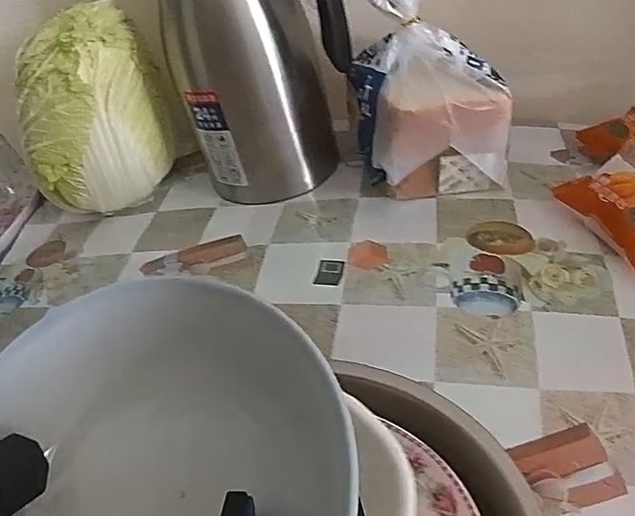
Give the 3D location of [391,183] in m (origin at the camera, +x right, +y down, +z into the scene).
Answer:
(0.060, -0.062, 0.410)

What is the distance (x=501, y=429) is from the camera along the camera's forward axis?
0.878ft

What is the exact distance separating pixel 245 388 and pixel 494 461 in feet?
0.42

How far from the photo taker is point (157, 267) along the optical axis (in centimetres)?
42.4

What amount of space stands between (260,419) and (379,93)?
304 mm

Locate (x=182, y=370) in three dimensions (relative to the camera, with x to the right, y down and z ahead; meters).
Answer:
(-0.038, 0.031, 0.137)

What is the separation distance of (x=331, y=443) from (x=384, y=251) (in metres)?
0.30

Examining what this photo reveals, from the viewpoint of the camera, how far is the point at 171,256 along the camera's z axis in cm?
43.1

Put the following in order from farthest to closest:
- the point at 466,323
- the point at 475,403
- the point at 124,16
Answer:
1. the point at 124,16
2. the point at 466,323
3. the point at 475,403

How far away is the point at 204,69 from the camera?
38.9 centimetres

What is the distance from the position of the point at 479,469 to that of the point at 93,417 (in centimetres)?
15.7

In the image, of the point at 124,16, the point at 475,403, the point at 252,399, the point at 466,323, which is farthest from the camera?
the point at 124,16

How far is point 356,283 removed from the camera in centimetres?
36.8

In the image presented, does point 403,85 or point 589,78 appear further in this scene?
point 589,78

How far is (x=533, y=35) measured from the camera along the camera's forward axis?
44.7 cm

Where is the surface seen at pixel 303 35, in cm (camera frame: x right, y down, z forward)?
(-0.9, -19.0, 40.0)

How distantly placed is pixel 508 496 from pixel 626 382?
5.86 inches

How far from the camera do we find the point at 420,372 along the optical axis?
0.30 meters

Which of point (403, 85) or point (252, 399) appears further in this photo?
point (403, 85)

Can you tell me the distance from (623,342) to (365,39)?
0.36m

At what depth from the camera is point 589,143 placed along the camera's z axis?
17.01 inches

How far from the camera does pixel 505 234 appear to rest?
1.255ft

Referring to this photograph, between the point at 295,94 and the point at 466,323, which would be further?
the point at 295,94
